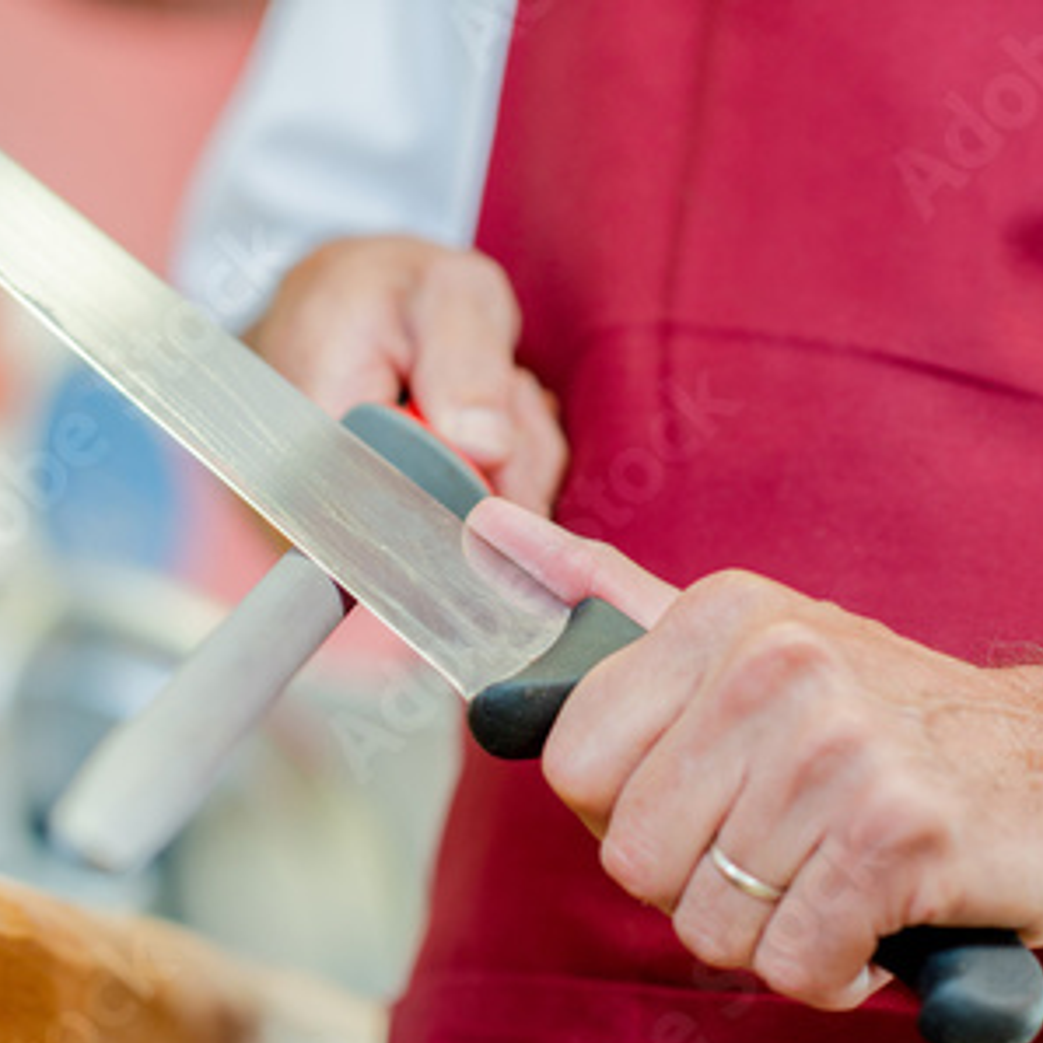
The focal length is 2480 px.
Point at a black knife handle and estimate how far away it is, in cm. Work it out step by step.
Position in the image: (918, 957)
Edge pixels: (526, 670), (1030, 1034)
Size in the image = sqrt((1030 - 526)**2 + (1034 - 670)**2) = 622 px
Actual size ~ 13.0 cm
Depth = focal length * actual size / size in the image = 2480 * 13.0 / 622 = 51.8 cm
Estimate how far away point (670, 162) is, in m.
0.76
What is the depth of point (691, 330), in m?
0.74
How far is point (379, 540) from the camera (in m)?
0.60
